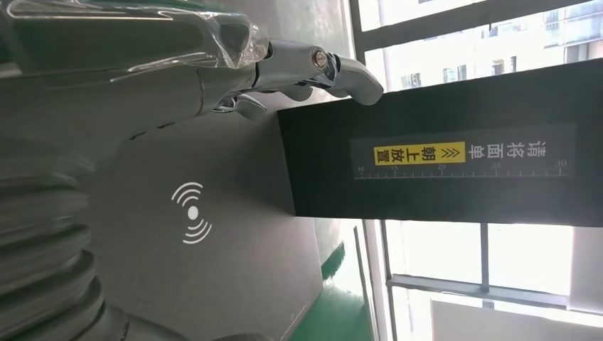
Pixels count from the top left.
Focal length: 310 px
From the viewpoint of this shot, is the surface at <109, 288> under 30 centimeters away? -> Yes.
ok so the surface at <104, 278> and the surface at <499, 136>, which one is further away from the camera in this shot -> The surface at <499, 136>.
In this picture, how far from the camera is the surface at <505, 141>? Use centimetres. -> Approximately 27.3 centimeters.
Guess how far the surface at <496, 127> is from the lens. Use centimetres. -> Approximately 27.5 centimeters.
